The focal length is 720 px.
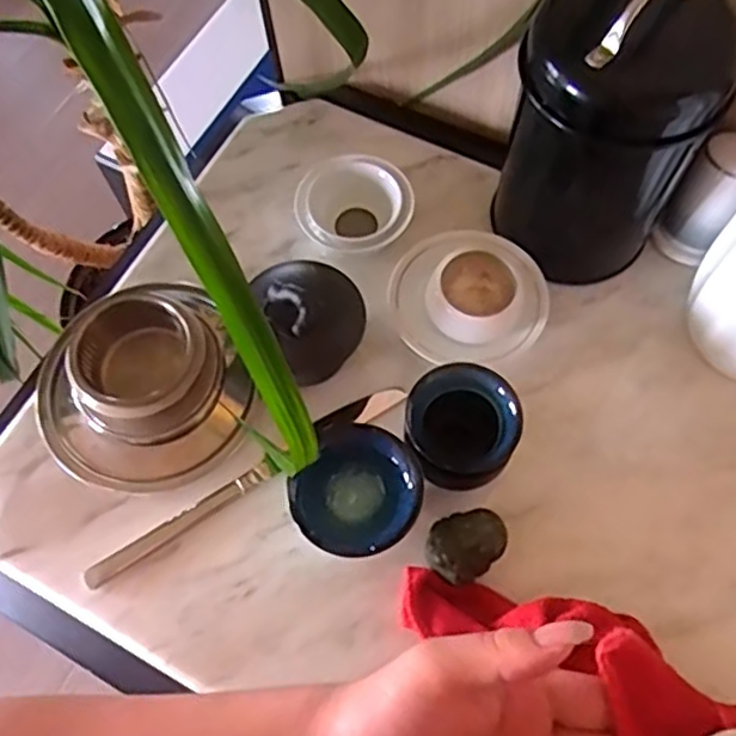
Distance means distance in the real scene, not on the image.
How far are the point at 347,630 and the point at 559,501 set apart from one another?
0.457 ft

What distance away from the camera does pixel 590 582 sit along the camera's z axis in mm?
396

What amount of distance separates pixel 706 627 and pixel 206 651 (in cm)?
26.7

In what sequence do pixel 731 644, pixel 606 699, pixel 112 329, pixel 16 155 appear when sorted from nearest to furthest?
1. pixel 606 699
2. pixel 731 644
3. pixel 112 329
4. pixel 16 155

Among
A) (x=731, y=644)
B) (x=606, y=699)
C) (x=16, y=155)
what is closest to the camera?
(x=606, y=699)

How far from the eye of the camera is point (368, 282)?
17.85 inches

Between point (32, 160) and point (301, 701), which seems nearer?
point (301, 701)

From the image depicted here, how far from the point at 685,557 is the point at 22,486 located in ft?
1.25

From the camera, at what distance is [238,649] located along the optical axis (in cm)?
38.9

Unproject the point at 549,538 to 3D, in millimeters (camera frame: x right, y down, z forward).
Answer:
(101, 95, 405)

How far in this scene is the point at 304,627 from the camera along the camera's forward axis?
392mm

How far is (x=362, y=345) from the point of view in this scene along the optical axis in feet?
1.47

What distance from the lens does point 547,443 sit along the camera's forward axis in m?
0.42

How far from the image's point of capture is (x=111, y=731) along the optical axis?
289mm

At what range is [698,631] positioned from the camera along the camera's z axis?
38.3cm

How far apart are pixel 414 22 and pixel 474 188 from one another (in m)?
0.12

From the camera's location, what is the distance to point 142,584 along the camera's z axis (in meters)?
0.40

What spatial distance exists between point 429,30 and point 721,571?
1.231 feet

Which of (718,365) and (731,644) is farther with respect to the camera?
(718,365)

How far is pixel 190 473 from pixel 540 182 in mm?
265

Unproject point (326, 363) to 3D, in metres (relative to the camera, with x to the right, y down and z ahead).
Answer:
(-0.024, -0.002, 0.423)

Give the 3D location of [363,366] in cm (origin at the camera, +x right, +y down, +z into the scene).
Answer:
(-0.3, -0.1, 44.6)

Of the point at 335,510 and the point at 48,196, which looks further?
the point at 48,196
